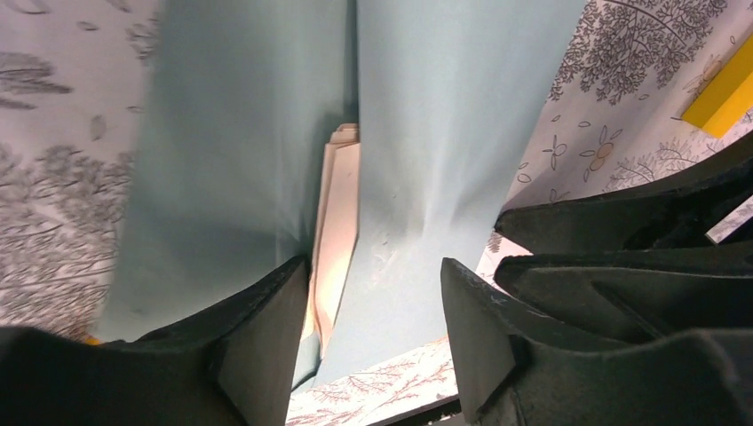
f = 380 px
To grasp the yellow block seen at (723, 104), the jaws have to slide right.
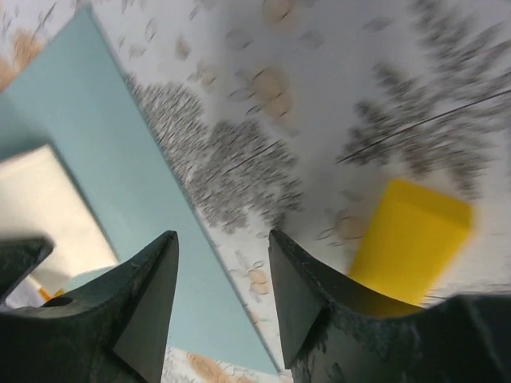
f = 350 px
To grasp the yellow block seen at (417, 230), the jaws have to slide right.
